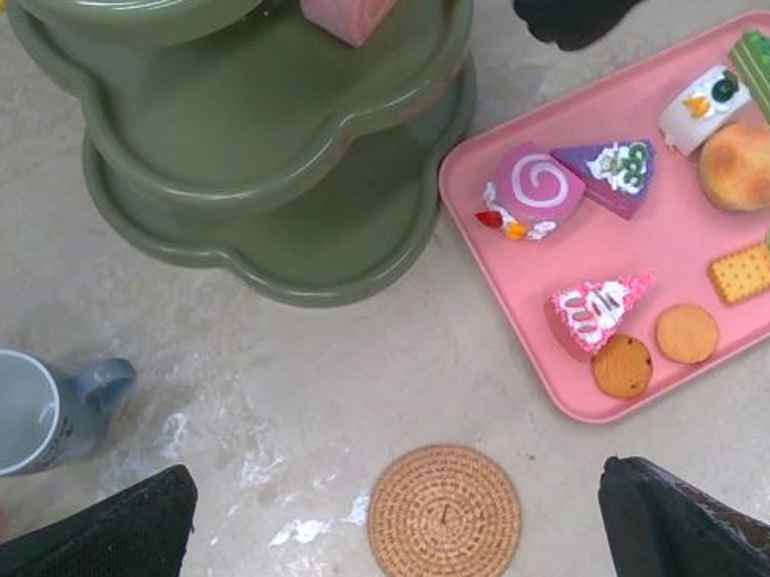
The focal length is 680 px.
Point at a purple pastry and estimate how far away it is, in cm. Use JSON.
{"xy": [613, 165], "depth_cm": 45.5}
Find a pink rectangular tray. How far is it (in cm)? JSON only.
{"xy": [678, 233], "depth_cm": 49.0}
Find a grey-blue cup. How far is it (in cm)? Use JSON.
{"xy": [16, 414], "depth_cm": 41.7}
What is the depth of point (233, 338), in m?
0.465
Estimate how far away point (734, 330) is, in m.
0.477
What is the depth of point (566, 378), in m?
0.468
